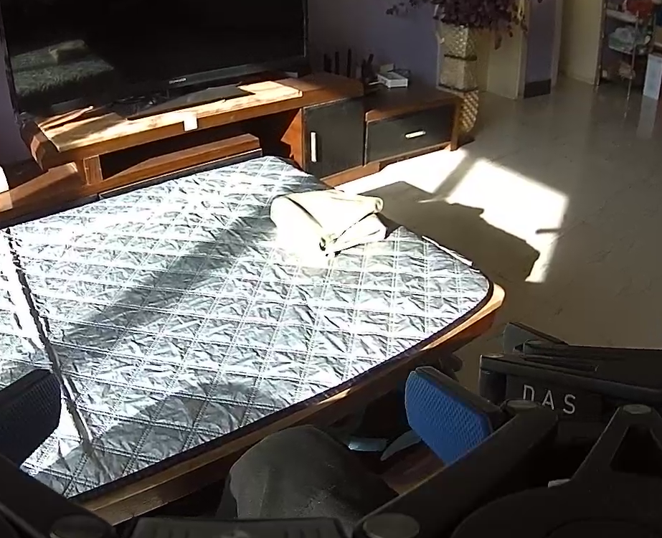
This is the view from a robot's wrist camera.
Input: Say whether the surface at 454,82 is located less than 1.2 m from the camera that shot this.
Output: No.
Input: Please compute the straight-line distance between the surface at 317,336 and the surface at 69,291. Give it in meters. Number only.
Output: 0.40
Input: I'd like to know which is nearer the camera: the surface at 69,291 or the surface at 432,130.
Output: surface at 69,291
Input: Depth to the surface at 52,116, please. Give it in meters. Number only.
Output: 1.40
